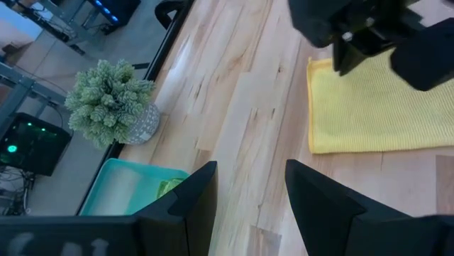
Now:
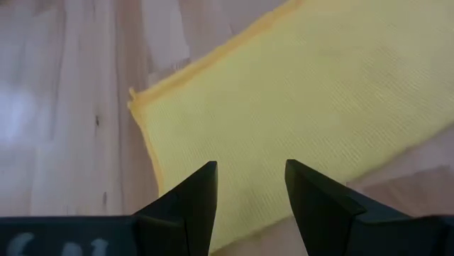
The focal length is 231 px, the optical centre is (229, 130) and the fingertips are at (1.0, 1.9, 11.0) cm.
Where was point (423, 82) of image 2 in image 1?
out of view
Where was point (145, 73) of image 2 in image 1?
[317, 51]
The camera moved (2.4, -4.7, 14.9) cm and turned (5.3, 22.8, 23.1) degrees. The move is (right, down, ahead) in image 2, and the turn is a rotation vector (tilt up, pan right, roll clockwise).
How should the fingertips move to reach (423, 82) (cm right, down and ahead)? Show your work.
In image 1: out of view, so can't triangulate
Estimated depth ~ 13.9 cm
Right of the camera ~ 11.9 cm
Down from the camera ~ -2.9 cm
From the fingertips = (right, down, depth) - fingertips = (11.9, -2.9, 13.9) - (1.0, 1.9, 11.0) = (10.9, -4.8, 2.9) cm
Between the fingers? no
